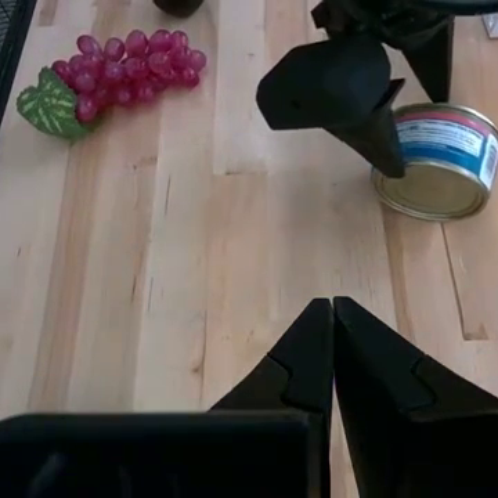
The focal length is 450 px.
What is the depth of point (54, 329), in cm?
31.3
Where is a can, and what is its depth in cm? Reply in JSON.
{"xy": [451, 137], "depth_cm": 27.6}
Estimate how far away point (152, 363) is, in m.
0.303
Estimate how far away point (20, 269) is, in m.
0.333
